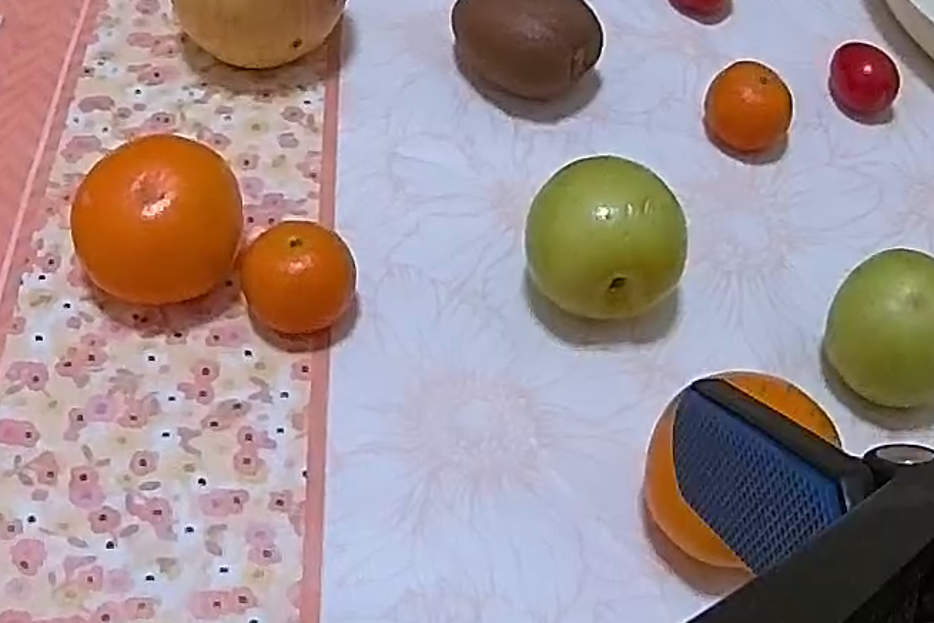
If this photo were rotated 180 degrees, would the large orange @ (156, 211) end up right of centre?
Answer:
yes
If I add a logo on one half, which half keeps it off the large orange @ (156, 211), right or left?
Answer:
right
